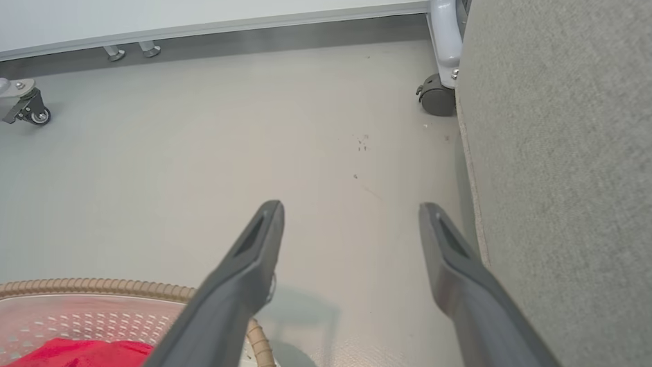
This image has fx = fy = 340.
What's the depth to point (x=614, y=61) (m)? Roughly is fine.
~0.12 metres.
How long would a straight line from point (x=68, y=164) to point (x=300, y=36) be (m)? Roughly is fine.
~0.48 metres.
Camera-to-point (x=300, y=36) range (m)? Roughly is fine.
~0.70 metres.
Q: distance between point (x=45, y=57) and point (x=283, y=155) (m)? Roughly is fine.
~0.74 metres.
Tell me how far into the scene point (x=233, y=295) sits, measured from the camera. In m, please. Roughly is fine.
~0.08 metres.
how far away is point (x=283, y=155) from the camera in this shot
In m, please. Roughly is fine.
~0.52 metres.
